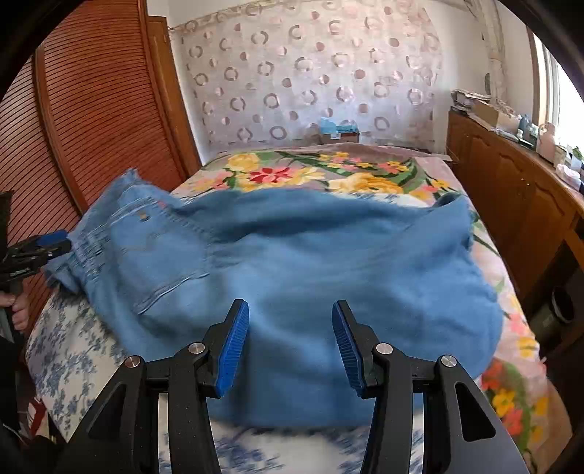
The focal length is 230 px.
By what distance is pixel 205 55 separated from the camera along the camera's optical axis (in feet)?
5.184

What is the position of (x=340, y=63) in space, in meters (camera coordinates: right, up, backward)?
(0.441, 1.585, -1.508)

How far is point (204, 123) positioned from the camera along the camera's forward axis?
6.864ft

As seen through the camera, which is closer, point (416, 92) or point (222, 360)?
point (222, 360)

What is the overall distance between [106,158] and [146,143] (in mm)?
308

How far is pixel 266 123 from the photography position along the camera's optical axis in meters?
2.003

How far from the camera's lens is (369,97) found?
1.648 meters

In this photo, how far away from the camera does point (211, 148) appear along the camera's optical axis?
7.443 ft

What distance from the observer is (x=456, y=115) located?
1.350 meters

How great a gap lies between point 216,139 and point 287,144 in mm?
759

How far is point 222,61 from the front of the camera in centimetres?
161.9

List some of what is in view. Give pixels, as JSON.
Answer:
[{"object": "blue denim pants", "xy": [310, 263]}]

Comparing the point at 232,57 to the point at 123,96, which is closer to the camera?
the point at 123,96

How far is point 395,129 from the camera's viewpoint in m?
1.740

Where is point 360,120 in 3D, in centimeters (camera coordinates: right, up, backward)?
(63.7, 115.1, -180.5)

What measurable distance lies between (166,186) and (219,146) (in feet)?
3.978

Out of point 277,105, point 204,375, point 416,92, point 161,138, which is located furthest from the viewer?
point 277,105

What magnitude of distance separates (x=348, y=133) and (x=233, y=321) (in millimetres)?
2019
